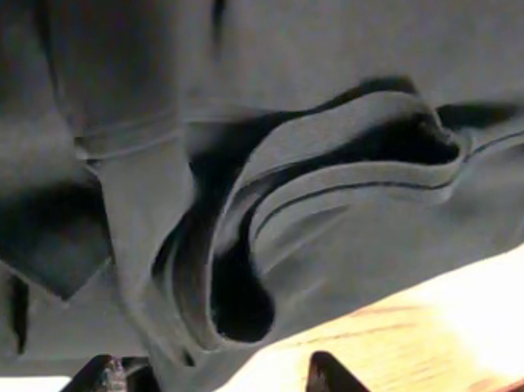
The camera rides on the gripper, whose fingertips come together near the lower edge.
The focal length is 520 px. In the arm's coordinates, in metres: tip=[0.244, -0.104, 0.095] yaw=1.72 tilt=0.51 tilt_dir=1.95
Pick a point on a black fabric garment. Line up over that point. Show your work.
Black fabric garment: at (289, 101)
Spot straight below the gripper: (73, 224)
Offset right in the picture ~ 0.087 m
Offset up in the picture ~ 0.031 m
Picture right, in the arm's axes = (cos(yaw), sin(yaw)) = (cos(1.72), sin(1.72)) = (-0.149, 0.989)
Picture up, in the arm's axes = (-sin(yaw), cos(yaw)) = (-0.989, -0.149)
Move = offset right * picture right + offset up * picture up = 0.087 * (-0.149, 0.989) + 0.031 * (-0.989, -0.149) = (-0.044, 0.081) m
New position = tip + move = (0.244, -0.104) + (-0.044, 0.081) = (0.200, -0.023) m
Distance to move = sqrt((-0.044)**2 + 0.081**2) = 0.092 m
Lined up before the move (within 0.02 m)? 0.092 >= 0.02, so no
